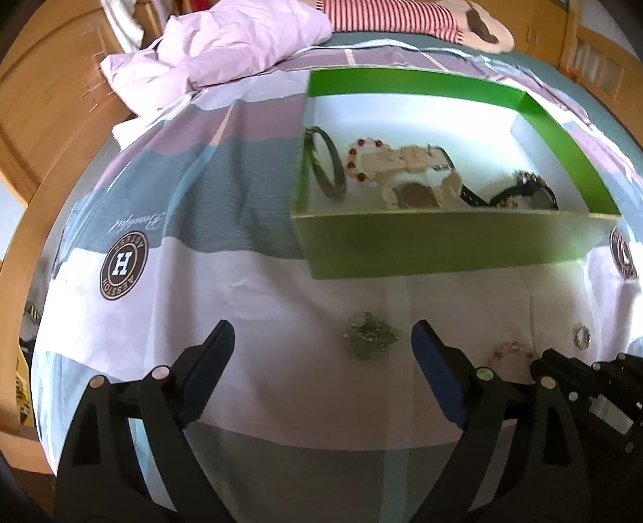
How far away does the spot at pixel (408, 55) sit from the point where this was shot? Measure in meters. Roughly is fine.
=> Around 0.40 m
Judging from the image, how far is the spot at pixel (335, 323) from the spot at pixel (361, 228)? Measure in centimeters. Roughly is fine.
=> Around 7 cm
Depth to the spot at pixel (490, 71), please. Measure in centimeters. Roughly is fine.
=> Around 35 cm
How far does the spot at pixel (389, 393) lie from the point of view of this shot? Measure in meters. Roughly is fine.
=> Around 0.13 m
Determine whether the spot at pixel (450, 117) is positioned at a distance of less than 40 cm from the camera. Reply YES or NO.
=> YES
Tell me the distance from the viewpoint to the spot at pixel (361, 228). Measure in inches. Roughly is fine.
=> Around 5 in
